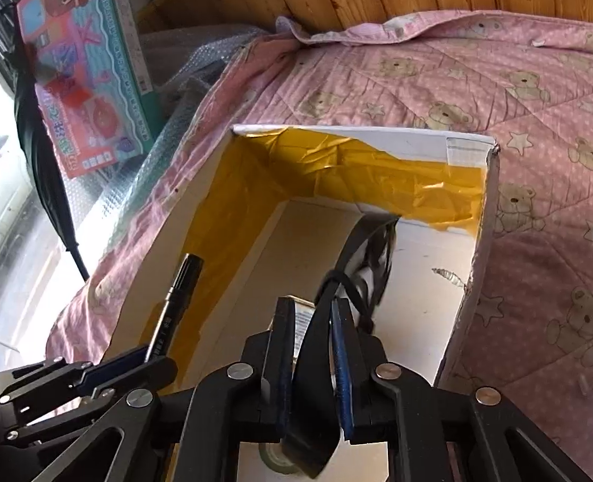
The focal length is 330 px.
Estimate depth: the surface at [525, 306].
Approx. 21.1 centimeters
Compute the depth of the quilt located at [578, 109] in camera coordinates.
Approx. 25.0 centimeters
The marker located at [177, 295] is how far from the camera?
Approx. 19.1 centimeters
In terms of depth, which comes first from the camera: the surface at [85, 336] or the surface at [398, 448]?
The surface at [398, 448]
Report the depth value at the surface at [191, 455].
Approx. 5.4 centimeters
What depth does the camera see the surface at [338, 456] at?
Approx. 21.9 centimeters
